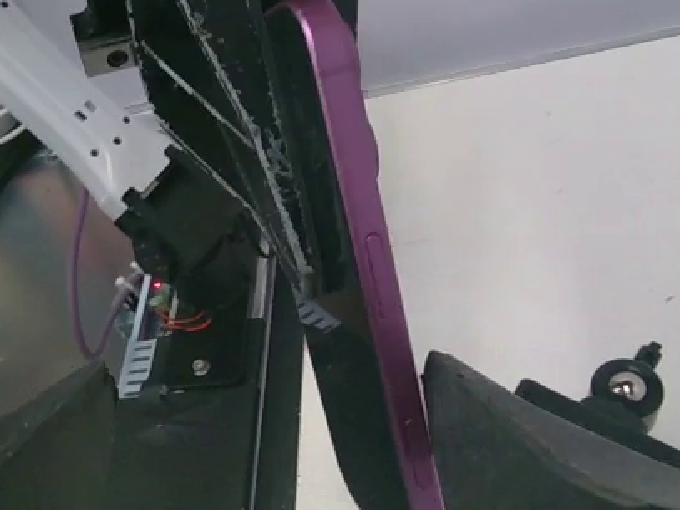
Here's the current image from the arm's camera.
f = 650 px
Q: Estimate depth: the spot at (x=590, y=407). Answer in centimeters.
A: 26.7
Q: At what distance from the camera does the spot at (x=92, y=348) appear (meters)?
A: 0.582
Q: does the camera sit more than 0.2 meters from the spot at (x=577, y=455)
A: no
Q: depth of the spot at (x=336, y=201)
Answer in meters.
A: 0.135
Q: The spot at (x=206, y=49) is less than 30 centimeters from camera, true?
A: yes
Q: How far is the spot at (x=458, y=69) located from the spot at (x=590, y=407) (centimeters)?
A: 57.2
